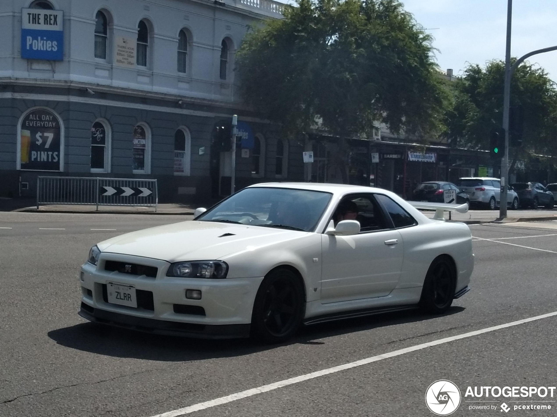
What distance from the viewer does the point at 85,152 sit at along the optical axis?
97.2ft

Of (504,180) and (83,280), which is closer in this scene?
(83,280)

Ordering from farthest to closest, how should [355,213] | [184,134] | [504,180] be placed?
1. [184,134]
2. [504,180]
3. [355,213]

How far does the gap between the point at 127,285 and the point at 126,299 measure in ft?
0.43

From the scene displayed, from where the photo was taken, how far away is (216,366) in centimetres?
550

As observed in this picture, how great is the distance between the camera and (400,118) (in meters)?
35.0

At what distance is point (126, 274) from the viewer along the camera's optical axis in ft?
19.9

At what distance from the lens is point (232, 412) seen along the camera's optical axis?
14.7ft

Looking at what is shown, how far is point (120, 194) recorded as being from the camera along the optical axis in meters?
25.7

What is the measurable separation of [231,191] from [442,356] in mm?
25710

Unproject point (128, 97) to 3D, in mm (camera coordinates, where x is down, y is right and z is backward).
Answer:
(-4711, -6361, -30875)

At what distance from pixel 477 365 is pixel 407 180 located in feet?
140

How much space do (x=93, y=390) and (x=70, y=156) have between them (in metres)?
25.6

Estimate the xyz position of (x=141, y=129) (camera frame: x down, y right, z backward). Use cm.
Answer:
(-348, -602, -3198)

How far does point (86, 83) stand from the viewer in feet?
95.6

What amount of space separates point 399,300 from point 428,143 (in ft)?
105

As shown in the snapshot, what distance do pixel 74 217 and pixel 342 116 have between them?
1577cm

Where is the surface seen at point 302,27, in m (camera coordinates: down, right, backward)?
(-8.21, 1.07, -32.97)

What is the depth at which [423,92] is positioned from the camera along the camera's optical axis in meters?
34.1

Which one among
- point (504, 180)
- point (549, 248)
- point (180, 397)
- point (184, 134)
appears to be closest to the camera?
point (180, 397)

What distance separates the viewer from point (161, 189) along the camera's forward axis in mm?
32438

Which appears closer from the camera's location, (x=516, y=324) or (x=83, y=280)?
(x=83, y=280)

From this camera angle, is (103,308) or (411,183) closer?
(103,308)
